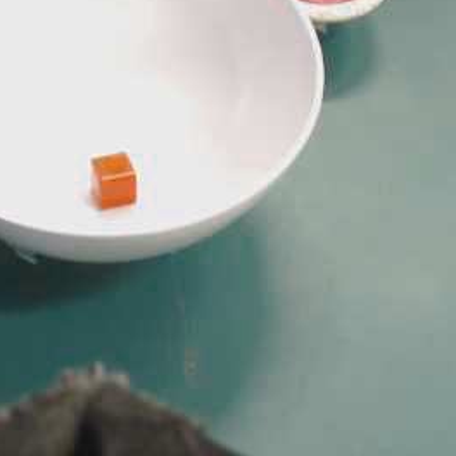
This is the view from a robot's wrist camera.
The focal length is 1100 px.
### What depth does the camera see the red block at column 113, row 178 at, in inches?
13 in.

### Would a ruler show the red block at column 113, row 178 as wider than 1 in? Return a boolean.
False

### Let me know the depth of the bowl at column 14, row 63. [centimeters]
34 cm.

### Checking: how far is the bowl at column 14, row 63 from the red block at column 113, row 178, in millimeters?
56 mm.

